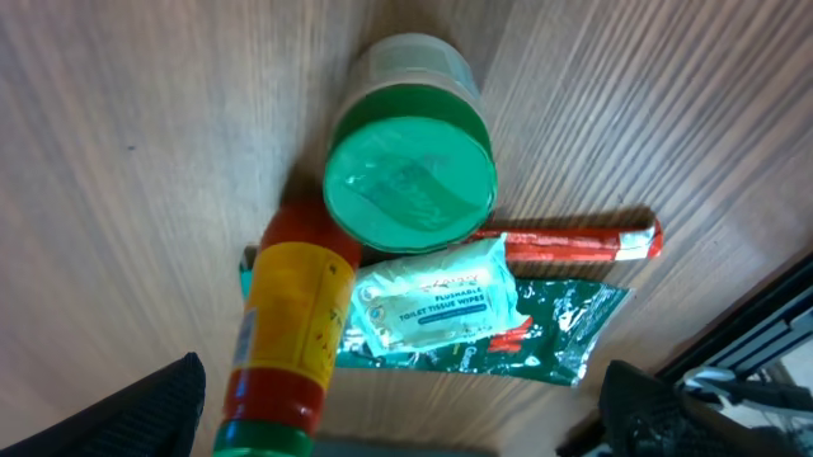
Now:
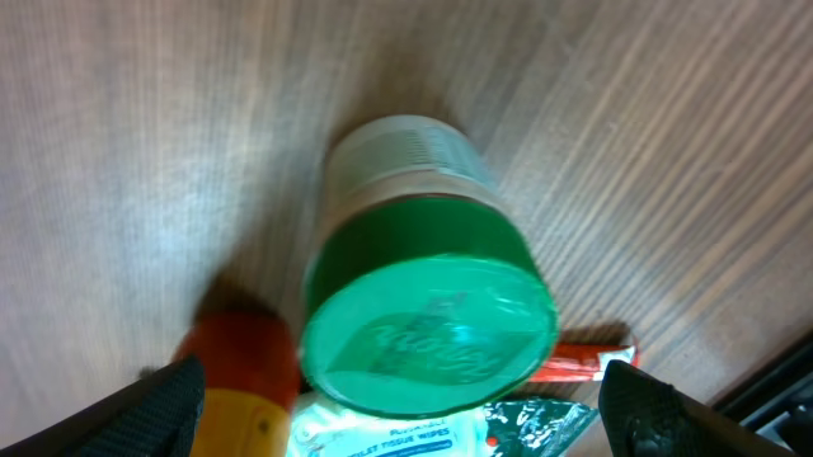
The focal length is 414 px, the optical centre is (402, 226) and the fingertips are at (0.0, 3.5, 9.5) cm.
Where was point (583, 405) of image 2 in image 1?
[611, 286]
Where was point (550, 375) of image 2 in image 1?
[575, 254]
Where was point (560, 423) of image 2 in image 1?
[590, 304]
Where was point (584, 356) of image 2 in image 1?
[606, 235]
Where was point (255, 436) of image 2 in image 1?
[327, 274]
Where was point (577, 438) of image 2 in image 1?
[607, 320]
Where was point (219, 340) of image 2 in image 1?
[298, 213]
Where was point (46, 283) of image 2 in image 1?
[179, 178]
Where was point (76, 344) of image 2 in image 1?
[201, 225]
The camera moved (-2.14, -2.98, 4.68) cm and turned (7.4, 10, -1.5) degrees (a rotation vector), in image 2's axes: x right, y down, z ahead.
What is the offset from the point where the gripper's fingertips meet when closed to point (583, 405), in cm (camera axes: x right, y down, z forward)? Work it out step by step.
Match in image 1: (611, 286)
Lens distortion: small
With the camera's turn undone = (611, 286) rotated by (-7.4, -10, 1.5) degrees = (529, 340)
Shift in y = 340 - 405 = -65 px
Pixels from centre = 340 - 226 = 114 px
Depth = (focal length * move down - pixels from centre * move ahead) / shift = (414 * (-2.98) - 114 * 4.68) / (-65) = (-1233.72 - 533.52) / (-65) = -1767.24 / (-65) = 27.2 cm
Right of the camera: about 12.0 cm
Down from the camera: about 11.8 cm
From the fingertips = (right, down, depth) - fingertips = (12.0, 11.8, 27.2) - (0.0, 3.5, 9.5) = (12.0, 8.3, 17.7) cm
Is that point where the fingertips would close? no
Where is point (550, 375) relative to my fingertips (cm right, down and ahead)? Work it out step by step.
Match in image 1: (575, 254)
Lens distortion: small
With the camera's turn undone = (575, 254) rotated by (-7.4, -10, 1.5) degrees = (496, 309)
Shift in y = 309 - 375 = -66 px
Pixels from centre = 309 - 226 = 83 px
Depth = (focal length * move down - pixels from centre * move ahead) / shift = (414 * (-2.98) - 83 * 4.68) / (-66) = (-1233.72 - 388.44) / (-66) = -1622.16 / (-66) = 24.6 cm
Right of the camera = (x - centre x) * depth / focal length = (550 - 402) * 24.6 / 414 = 8.8 cm
Down from the camera = (y - centre y) * depth / focal length = (375 - 226) * 24.6 / 414 = 8.9 cm
From the fingertips = (right, down, depth) - fingertips = (8.8, 8.9, 24.6) - (0.0, 3.5, 9.5) = (8.8, 5.4, 15.1) cm
Is that point where the fingertips would close? no
